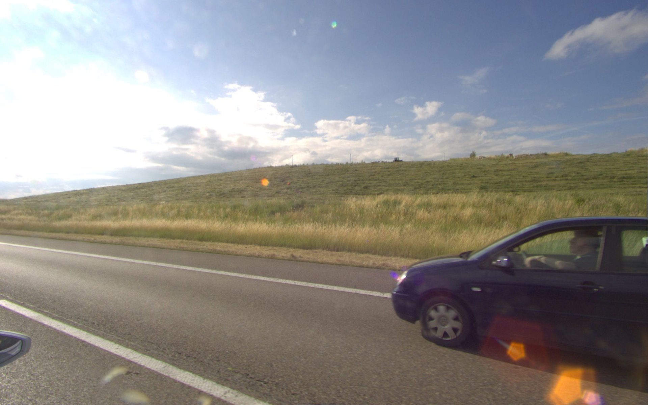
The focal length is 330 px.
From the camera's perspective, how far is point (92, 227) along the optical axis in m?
25.2

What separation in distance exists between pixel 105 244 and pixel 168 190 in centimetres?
6547

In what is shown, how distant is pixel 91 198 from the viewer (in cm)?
7540

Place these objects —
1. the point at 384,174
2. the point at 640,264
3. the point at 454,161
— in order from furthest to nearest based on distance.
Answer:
the point at 454,161 > the point at 384,174 > the point at 640,264

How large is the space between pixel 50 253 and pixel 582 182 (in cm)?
4272

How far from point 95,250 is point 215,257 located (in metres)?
5.71

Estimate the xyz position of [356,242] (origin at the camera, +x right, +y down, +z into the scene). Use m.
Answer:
(1.33, 1.36, 13.65)

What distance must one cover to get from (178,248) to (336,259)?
7504 mm

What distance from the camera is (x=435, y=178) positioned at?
48079mm

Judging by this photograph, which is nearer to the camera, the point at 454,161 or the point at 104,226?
the point at 104,226

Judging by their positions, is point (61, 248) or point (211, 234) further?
point (211, 234)

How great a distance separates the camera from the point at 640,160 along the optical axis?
45.0m

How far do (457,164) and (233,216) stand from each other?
165 feet

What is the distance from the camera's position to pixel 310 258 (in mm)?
10980

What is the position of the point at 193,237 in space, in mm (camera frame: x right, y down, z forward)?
(-7340, 1525, 18602)

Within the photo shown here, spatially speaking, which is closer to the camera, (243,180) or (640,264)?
(640,264)

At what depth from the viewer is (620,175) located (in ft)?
115

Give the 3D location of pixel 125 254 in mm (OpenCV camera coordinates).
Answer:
(-7234, 1597, 12070)

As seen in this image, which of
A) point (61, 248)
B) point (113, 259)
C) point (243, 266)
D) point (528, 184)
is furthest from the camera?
point (528, 184)

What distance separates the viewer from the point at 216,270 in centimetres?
861

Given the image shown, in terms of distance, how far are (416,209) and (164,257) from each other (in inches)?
783

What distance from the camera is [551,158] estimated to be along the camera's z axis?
198ft

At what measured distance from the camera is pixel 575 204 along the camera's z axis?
22.9 metres
